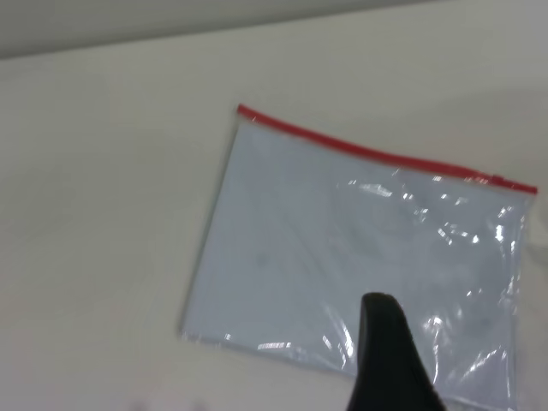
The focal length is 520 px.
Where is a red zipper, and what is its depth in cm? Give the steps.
Location: (434, 167)
Edges: (239, 113), (517, 190)
Size in pixels = √((517 - 239)² + (190 - 113)²) = 288 px
Real size ≈ 27.8 cm
Distance from the camera = focal length · real size / size in pixels = 520 · 27.8 / 288 = 50.2 cm
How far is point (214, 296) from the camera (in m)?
0.45
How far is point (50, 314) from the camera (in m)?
0.41
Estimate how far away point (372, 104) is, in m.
0.54
